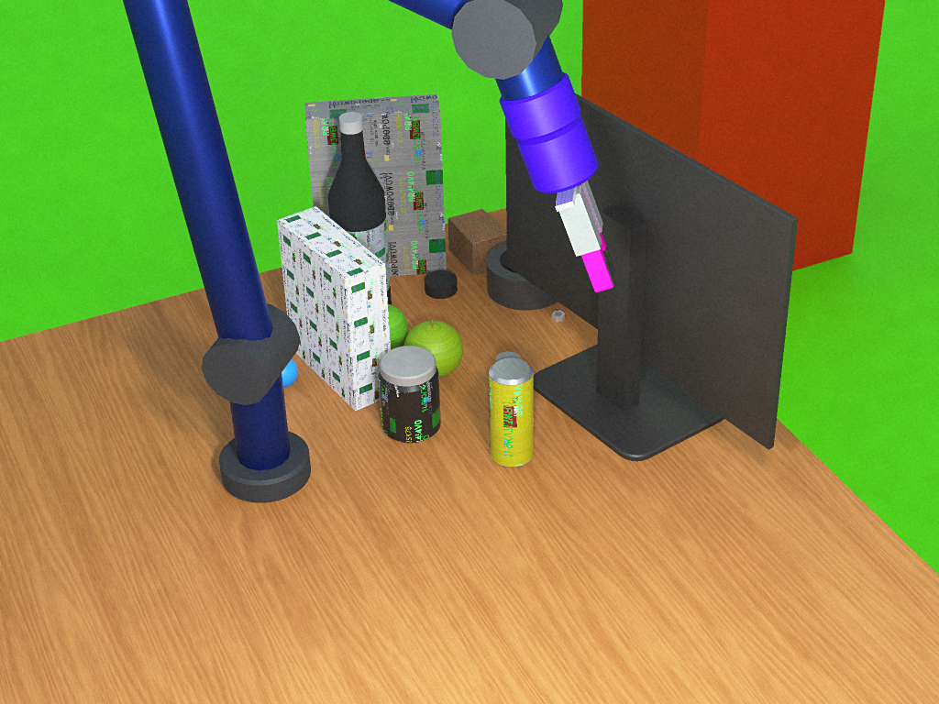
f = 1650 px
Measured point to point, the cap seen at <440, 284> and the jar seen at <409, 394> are 0.35 meters apart.
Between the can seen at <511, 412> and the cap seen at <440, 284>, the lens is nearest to the can.
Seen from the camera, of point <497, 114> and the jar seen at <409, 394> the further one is point <497, 114>.
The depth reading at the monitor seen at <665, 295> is 1.98 meters.
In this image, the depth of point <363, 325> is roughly 2.07 meters.
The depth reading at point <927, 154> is 4.20 meters.
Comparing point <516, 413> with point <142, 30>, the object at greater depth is point <516, 413>.
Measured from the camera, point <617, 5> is 3.61 meters away.
